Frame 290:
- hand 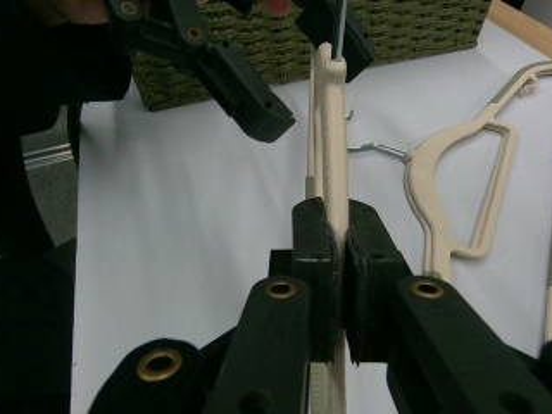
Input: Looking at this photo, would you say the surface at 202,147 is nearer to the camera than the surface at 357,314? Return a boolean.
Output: False
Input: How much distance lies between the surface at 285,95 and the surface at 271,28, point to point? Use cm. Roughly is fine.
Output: The actual distance between the surface at 285,95 and the surface at 271,28 is close to 6 cm.
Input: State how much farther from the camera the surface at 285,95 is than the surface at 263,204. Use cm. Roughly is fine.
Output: The additional distance from the camera to the surface at 285,95, beyond the surface at 263,204, is 9 cm.
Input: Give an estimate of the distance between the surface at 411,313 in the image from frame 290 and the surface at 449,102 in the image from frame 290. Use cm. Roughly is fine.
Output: Straight-line distance, the surface at 411,313 in the image from frame 290 to the surface at 449,102 in the image from frame 290: 35 cm.
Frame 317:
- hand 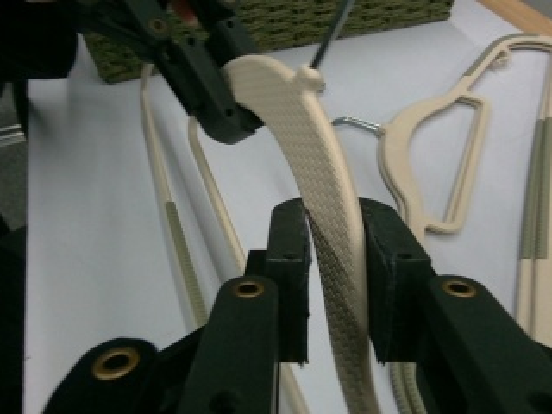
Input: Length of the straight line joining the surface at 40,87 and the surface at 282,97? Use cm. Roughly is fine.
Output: The real-world distance between the surface at 40,87 and the surface at 282,97 is approximately 33 cm.
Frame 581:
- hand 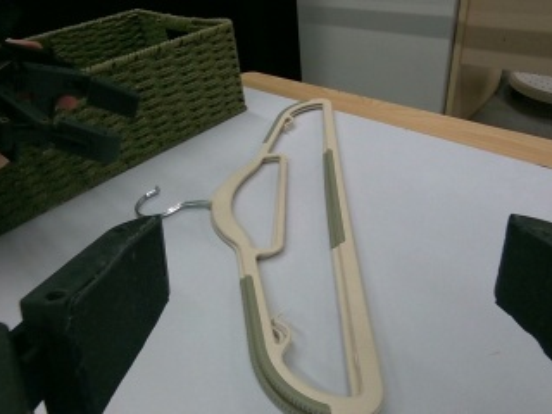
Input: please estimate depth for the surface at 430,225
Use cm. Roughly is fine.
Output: The camera is separated from the surface at 430,225 by 31 cm.
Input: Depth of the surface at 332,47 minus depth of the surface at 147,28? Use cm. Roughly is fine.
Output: With the surface at 147,28 set to zero depth, the surface at 332,47 sits at 99 cm.
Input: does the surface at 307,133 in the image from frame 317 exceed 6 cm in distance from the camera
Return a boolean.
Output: True
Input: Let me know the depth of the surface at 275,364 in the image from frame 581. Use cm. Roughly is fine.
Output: From the lens, the surface at 275,364 in the image from frame 581 is about 23 cm away.
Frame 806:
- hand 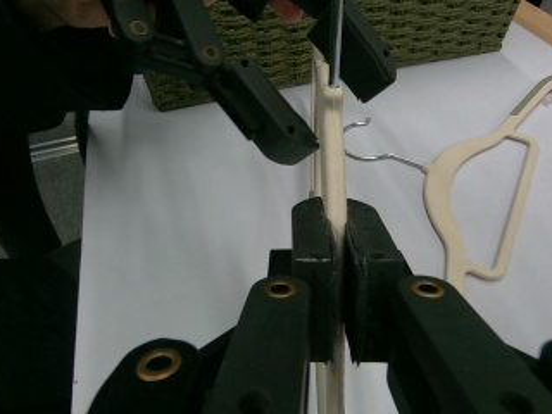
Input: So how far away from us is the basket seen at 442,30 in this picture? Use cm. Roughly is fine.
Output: The z-distance from the camera to the basket seen at 442,30 is 36 cm.
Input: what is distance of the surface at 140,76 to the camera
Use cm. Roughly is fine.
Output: The distance from the camera to the surface at 140,76 comes out to 40 cm.
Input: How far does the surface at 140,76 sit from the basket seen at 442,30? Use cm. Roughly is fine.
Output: The distance of the basket seen at 442,30 from the surface at 140,76 is about 31 cm.
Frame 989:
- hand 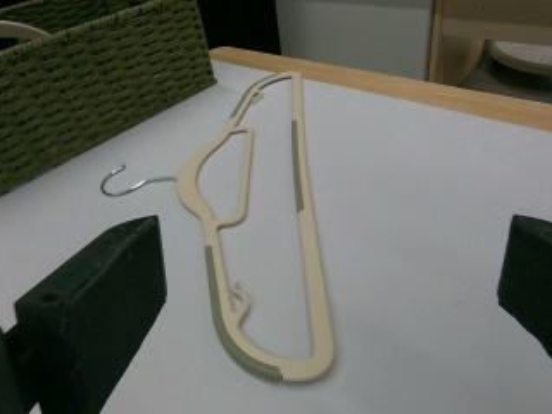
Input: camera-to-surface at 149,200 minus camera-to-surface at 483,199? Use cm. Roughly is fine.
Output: The depth of the surface at 149,200 exceeds that of the surface at 483,199 by 7 cm.
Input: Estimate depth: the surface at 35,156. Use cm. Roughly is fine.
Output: The camera is separated from the surface at 35,156 by 40 cm.
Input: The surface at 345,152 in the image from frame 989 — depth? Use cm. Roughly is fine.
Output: The distance from the camera to the surface at 345,152 in the image from frame 989 comes out to 36 cm.
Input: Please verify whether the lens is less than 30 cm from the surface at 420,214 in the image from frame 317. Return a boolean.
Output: True
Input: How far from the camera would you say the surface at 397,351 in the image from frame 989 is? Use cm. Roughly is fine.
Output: Seen from the camera, the surface at 397,351 in the image from frame 989 lies at a depth of 21 cm.
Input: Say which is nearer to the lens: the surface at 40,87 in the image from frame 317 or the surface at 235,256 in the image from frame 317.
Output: Checking the surface at 40,87 in the image from frame 317 against the surface at 235,256 in the image from frame 317, the one with less depth is the surface at 235,256 in the image from frame 317.
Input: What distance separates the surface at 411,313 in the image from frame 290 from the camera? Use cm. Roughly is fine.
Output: Along the camera's viewing axis, the surface at 411,313 in the image from frame 290 is 6 cm out.
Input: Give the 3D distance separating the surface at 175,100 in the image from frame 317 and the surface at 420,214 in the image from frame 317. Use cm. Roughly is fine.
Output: The surface at 175,100 in the image from frame 317 and the surface at 420,214 in the image from frame 317 sit about 22 cm from each other.
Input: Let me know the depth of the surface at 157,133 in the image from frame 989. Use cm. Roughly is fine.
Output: The camera is separated from the surface at 157,133 in the image from frame 989 by 45 cm.
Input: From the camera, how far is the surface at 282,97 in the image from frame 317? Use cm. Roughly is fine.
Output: The surface at 282,97 in the image from frame 317 has a depth from the camera of 10 cm.
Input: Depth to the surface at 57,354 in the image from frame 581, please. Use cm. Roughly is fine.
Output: The surface at 57,354 in the image from frame 581 has a depth from the camera of 6 cm.
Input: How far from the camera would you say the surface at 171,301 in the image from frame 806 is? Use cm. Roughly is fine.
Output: Looking through the camera, the surface at 171,301 in the image from frame 806 is about 23 cm away.
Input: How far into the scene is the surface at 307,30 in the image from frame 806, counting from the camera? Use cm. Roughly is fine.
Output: The camera sees the surface at 307,30 in the image from frame 806 at a depth of 33 cm.
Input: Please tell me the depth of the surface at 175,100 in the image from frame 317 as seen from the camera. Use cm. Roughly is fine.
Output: From the lens, the surface at 175,100 in the image from frame 317 is about 33 cm away.
